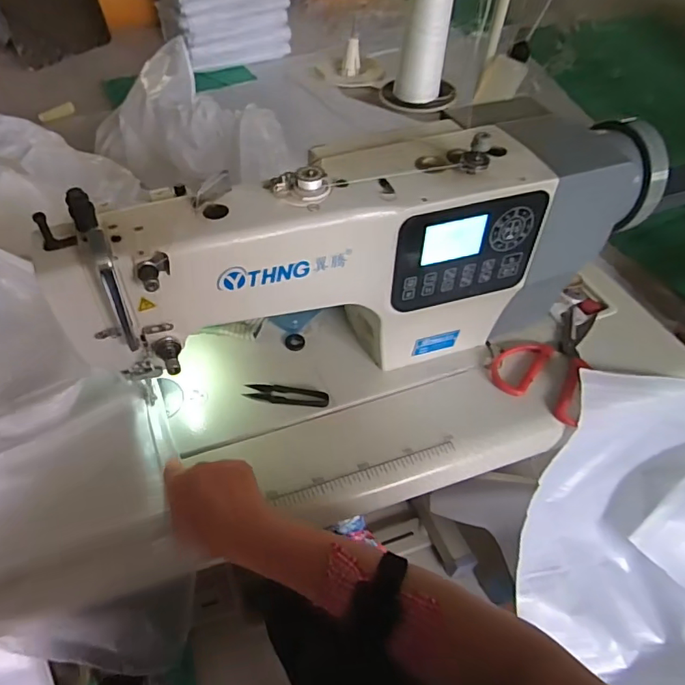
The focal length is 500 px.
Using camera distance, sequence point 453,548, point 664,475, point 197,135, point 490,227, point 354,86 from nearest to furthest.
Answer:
point 490,227 < point 664,475 < point 354,86 < point 453,548 < point 197,135

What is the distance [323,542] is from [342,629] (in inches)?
8.60

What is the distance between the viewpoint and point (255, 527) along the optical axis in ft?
1.313

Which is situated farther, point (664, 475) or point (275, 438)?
point (664, 475)

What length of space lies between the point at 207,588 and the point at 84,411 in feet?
2.469

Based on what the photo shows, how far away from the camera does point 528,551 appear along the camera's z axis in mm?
621

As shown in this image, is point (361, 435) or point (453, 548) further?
point (453, 548)

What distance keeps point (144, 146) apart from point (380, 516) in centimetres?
153.0

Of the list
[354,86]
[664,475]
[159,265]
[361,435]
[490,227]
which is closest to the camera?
[159,265]

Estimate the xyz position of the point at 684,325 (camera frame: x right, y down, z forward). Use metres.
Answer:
(1.021, -0.038, 1.680)

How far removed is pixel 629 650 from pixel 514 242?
0.544 metres

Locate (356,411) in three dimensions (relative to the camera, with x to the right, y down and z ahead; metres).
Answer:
(0.013, 0.081, 0.572)

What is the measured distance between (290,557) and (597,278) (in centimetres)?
57.6

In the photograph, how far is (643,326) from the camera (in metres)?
0.703

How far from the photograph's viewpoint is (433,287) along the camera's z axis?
520mm

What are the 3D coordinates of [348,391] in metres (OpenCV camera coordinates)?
(0.004, 0.060, 0.593)

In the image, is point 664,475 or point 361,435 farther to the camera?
point 664,475

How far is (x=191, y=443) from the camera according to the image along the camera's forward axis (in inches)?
20.92

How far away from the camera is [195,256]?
0.405m

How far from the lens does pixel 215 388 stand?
1.910ft

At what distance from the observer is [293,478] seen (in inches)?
20.35

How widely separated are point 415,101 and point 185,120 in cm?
106.2

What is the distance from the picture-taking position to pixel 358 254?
46.9 cm
